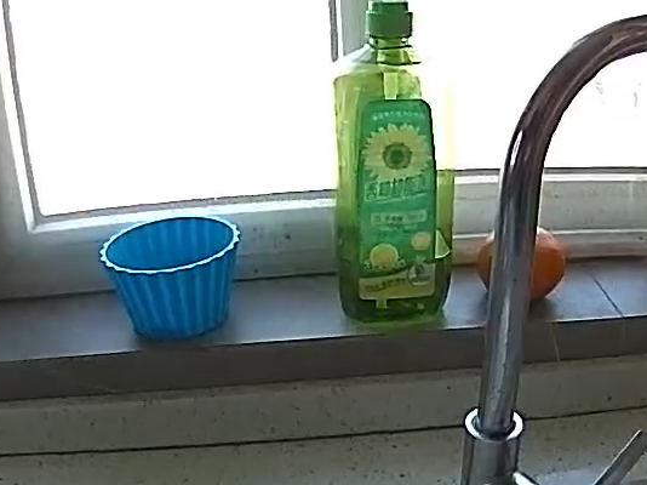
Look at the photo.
If you crop this photo a little at a time from the bottom edge, which of the green soap bottle near (394, 178) or the chrome tap gets cut off first? Answer: the chrome tap
Taking x to grow rightward, would the offset dx = x_centre - x_object for the chrome tap be positive or negative? Answer: negative
Suppose the image were accidentally flipped horizontally. Would the chrome tap then show up to the left or right of the blue cup? Answer: left
Scanning the photo from the right edge inward, does the blue cup show up later than the green soap bottle near (394, 178)? Answer: yes
Viewing this photo on a small screen that starts at the top and scrolls down, which of the green soap bottle near (394, 178) or the blue cup comes into view last? Answer: the blue cup
